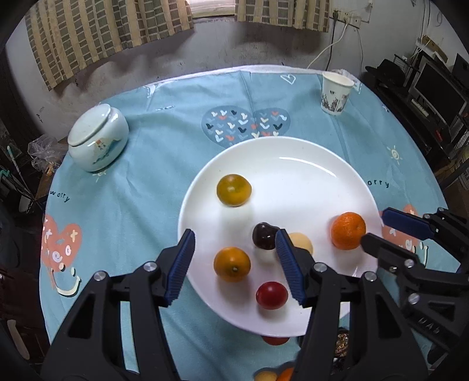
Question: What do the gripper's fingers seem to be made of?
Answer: They seem to be made of black plastic.

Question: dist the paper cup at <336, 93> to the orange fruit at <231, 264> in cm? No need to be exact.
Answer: 36 cm

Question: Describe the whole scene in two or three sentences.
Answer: A large round white tray holding several pieces of fruit or fruit-like objects sits on a table with a patterned cloth. Black gripper parts reach in from the bottom and right, and more fruit-like objects lie near the bottom edge. A rounded white and pale green container and a white cup stand further back on the table.

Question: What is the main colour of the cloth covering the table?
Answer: Light blue

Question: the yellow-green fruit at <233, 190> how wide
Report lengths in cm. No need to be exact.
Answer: 4 cm

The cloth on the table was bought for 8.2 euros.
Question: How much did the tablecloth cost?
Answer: The tablecloth cost 8.2 euros.

